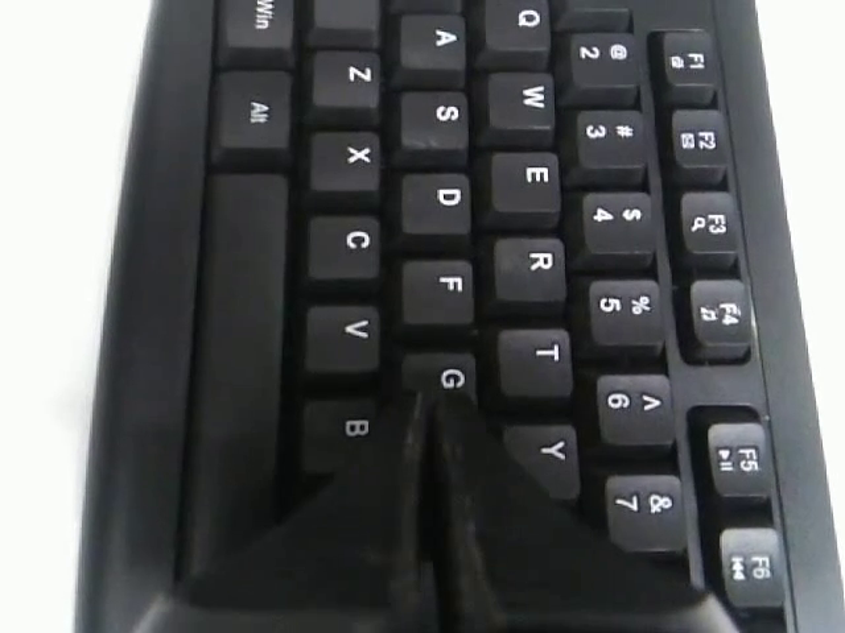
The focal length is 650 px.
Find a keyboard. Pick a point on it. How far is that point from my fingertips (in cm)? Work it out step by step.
Where the fingertips would meet: at (430, 472), depth ≈ 12.0 cm
Keyboard: at (503, 203), depth ≈ 13.6 cm
Ahead = object depth - fingertip depth = 13.6 - 12.0 = 1.6 cm
Right of the fingertips ≈ 1.6 cm
Down from the fingertips ≈ -5.2 cm
Straight-line distance = √(ahead² + right² + down²) = √(1.6² + 1.6² + (-5.2)²) = 5.7 cm
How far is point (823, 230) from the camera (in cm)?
16.2
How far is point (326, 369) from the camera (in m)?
0.13
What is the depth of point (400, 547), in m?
0.07
